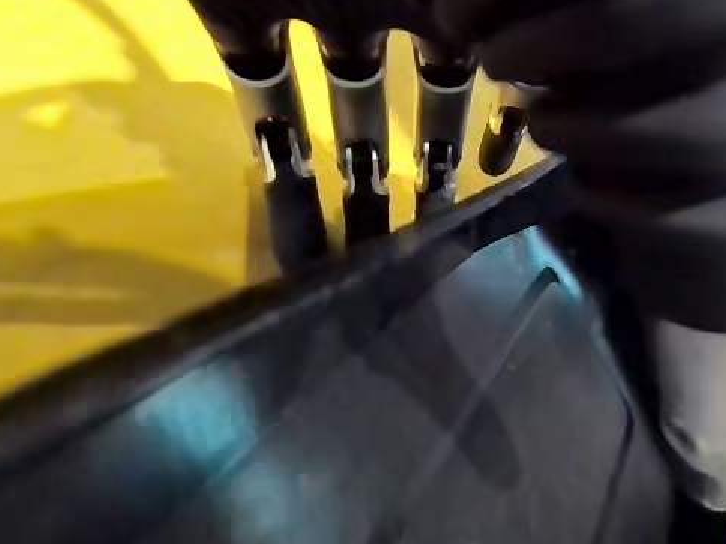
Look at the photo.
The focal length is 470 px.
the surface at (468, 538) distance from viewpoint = 0.08 m
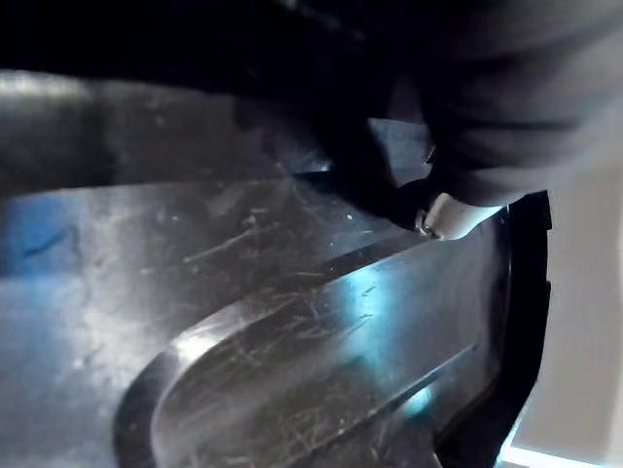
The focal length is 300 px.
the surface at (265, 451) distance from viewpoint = 0.10 m
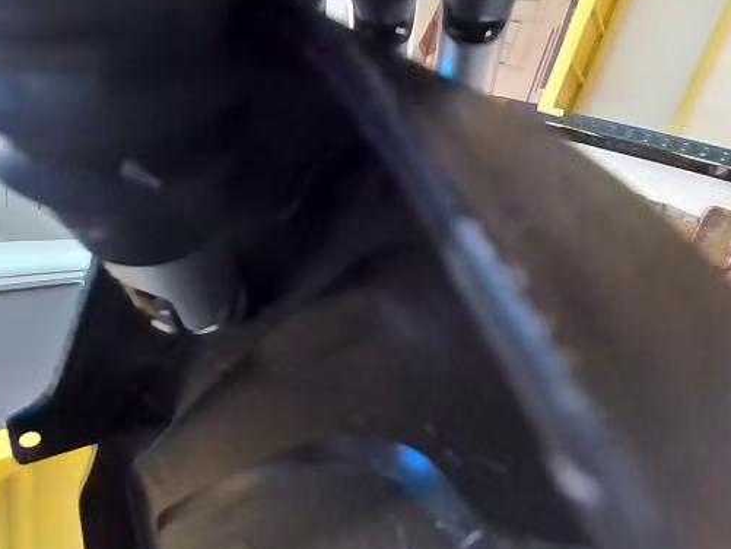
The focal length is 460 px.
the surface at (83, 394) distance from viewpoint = 0.14 m
